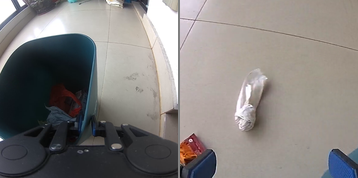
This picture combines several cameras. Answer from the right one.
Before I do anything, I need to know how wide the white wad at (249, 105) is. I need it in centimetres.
5.0 centimetres.

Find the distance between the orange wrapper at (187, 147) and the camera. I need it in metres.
0.440 metres.

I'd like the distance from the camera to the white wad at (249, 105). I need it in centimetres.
48.2 centimetres.

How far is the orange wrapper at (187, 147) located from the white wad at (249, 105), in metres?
0.160 metres.

